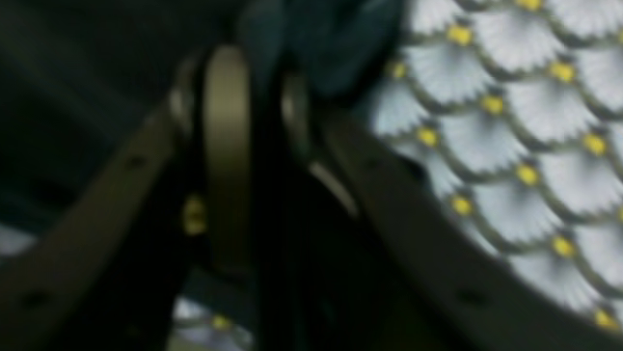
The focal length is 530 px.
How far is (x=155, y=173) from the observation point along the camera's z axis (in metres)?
0.082

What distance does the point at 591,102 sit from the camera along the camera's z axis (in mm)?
207

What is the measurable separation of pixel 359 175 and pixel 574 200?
161 millimetres

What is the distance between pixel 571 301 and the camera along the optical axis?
22.3 cm

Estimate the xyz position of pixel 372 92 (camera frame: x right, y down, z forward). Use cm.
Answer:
(2.3, -3.3, 20.4)

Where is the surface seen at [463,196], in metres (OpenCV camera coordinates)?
(0.058, 0.007, 0.214)

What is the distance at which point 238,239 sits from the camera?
99 millimetres

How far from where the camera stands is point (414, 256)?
0.067 meters

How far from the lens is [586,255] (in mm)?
219

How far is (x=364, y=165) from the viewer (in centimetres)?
8.6

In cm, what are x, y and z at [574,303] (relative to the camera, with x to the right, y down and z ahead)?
(10.1, 4.8, 22.3)

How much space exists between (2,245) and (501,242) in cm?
20.1

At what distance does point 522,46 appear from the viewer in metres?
0.202

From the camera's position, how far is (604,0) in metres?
0.199
